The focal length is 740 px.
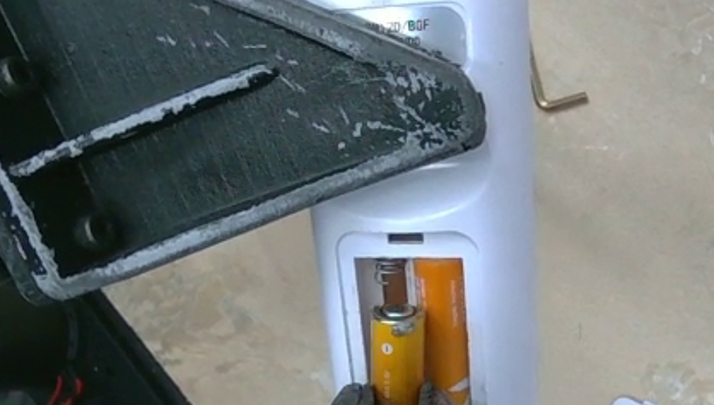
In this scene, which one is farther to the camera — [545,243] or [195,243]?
[545,243]

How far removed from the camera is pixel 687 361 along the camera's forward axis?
0.291 meters

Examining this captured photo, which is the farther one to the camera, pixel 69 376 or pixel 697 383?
pixel 69 376

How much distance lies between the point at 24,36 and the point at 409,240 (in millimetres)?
77

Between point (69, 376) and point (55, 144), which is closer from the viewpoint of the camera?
point (55, 144)

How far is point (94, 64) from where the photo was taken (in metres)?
0.136

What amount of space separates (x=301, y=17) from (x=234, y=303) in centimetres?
28.3

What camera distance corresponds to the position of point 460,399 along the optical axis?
0.145 metres

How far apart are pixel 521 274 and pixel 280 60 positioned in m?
0.060

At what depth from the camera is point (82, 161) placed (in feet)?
0.462

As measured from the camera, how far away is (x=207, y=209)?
138 millimetres

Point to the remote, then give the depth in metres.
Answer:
[424,40], 0.126 metres

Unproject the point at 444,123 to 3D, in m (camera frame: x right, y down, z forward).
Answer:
(0.014, -0.013, 0.122)

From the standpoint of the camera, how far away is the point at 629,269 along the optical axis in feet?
1.001

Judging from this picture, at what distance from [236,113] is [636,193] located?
0.223 m

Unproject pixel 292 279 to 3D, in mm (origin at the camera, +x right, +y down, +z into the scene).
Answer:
(-32, 39, 374)

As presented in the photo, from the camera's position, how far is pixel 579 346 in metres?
0.311

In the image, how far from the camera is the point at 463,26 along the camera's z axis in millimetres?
124
